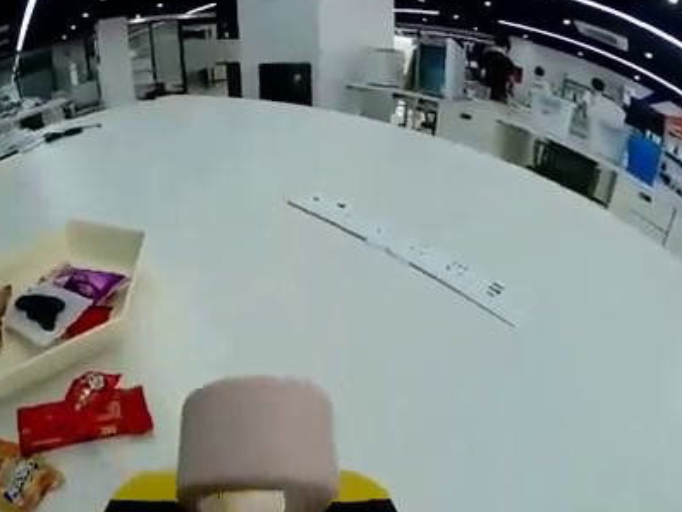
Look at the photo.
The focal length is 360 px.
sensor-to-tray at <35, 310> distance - 7.8 inches
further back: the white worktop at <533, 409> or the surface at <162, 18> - the surface at <162, 18>
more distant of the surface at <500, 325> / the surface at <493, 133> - the surface at <493, 133>
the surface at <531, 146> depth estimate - 107.3 inches
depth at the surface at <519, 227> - 18.3 inches
